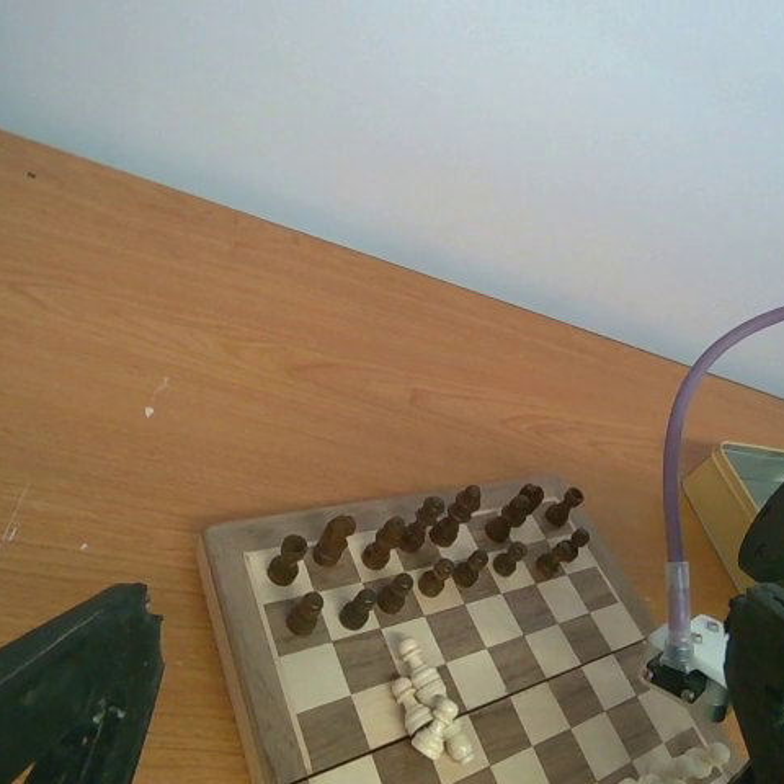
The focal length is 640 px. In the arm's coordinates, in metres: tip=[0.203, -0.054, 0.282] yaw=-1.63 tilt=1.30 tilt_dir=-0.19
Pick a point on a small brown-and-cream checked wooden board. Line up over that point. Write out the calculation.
Small brown-and-cream checked wooden board: at (536, 654)
Spot straight below the gripper: below the image
Error right in the image ≈ 0.177 m
Error up in the image ≈ 0.142 m
Image right, in the arm's axes = (cos(yaw), sin(yaw)) = (cos(-1.63), sin(-1.63)) = (-0.059, -0.998)
Image up, in the arm's axes = (-sin(yaw), cos(yaw)) = (0.998, -0.059)
Move = error right × image right + error up × image up = 0.177 × (-0.059, -0.998) + 0.142 × (0.998, -0.059) = (0.131, -0.185) m
New position = tip + move = (0.203, -0.054) + (0.131, -0.185) = (0.334, -0.239) m
Length of the move = √(0.131² + (-0.185)²) = 0.227 m
Lined up before moving (within 0.02 m)? 0.227 ≥ 0.02, so no
